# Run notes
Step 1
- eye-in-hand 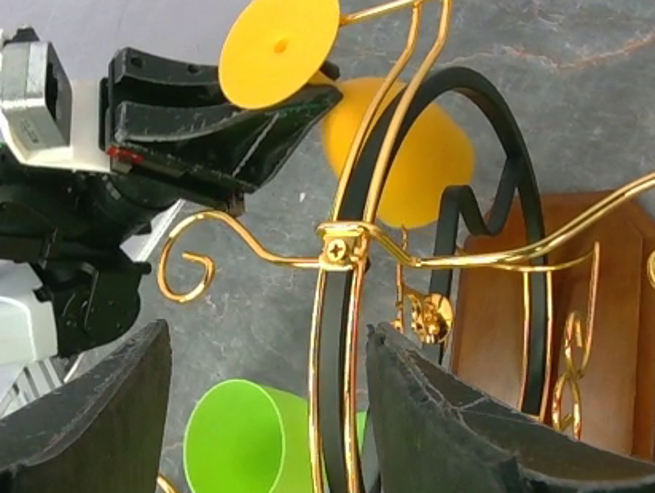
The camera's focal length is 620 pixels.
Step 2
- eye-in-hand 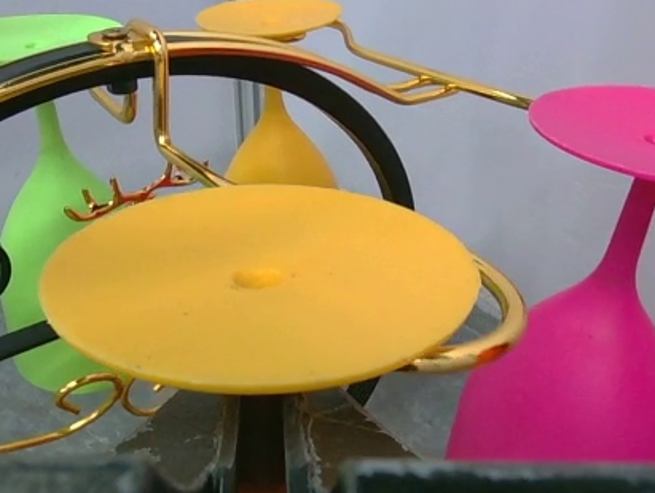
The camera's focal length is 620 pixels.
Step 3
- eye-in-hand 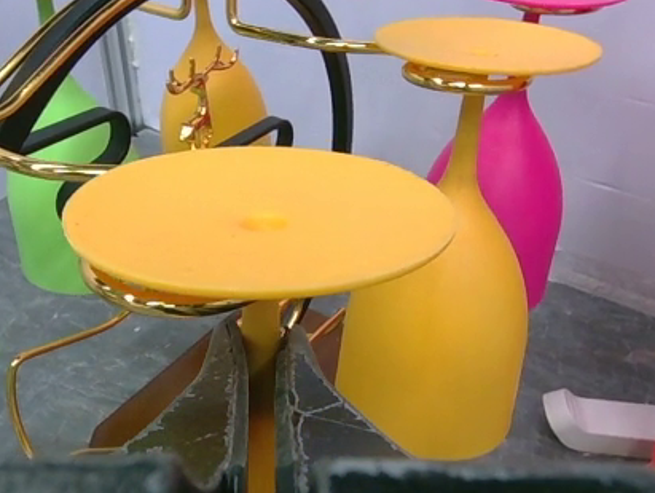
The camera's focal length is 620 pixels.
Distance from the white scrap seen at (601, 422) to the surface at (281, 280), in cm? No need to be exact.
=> 37
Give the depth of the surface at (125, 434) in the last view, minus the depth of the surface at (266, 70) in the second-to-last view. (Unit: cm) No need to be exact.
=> 19
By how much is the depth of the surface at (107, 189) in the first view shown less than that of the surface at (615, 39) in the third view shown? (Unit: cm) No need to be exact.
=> 8
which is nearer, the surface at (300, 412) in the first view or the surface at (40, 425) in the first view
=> surface at (40, 425) in the first view
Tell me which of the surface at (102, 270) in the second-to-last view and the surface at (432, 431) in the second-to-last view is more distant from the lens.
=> surface at (432, 431) in the second-to-last view
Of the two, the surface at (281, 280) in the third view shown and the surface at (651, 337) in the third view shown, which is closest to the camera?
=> surface at (281, 280) in the third view shown
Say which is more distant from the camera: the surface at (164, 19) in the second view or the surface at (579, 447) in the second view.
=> surface at (164, 19) in the second view
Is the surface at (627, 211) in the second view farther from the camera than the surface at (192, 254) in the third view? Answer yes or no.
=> yes
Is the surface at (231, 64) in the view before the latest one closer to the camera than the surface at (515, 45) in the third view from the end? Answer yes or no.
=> yes
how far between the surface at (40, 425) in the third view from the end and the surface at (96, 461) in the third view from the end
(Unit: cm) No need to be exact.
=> 1
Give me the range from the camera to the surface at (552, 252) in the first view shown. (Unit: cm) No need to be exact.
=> 46
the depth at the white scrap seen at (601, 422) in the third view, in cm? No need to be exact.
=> 40
